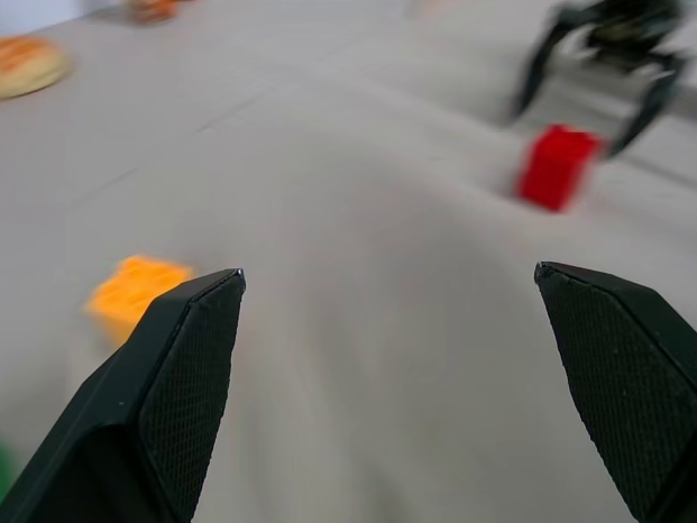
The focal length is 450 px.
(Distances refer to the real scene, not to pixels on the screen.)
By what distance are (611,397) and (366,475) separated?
12.1 centimetres

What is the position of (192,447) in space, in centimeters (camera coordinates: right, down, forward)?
(-2.5, 2.9, 7.0)

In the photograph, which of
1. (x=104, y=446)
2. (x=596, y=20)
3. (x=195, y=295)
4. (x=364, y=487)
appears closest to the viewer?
(x=104, y=446)

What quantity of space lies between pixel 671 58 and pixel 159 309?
34.6 centimetres

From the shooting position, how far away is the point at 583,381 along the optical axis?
0.08 m

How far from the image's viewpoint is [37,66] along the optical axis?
1.386 feet

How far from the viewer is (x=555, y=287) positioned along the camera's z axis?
3.58 inches

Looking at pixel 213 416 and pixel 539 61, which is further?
pixel 539 61

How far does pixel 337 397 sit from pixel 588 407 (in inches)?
5.15

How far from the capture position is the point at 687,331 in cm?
6.4

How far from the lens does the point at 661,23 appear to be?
28.9 cm

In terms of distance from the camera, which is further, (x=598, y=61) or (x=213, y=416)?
(x=598, y=61)

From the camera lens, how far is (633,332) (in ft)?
0.22

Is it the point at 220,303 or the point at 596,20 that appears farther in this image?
the point at 596,20

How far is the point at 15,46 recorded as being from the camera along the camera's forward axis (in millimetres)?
425

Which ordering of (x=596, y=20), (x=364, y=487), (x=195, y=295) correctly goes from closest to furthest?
(x=195, y=295) < (x=364, y=487) < (x=596, y=20)

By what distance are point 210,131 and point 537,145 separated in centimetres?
25.1

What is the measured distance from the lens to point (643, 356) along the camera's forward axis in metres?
0.06

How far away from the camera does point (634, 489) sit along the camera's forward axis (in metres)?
0.07

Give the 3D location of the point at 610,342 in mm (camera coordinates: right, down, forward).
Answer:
(44, 14, 73)

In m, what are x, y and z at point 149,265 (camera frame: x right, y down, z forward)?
(-0.089, 0.002, 0.200)
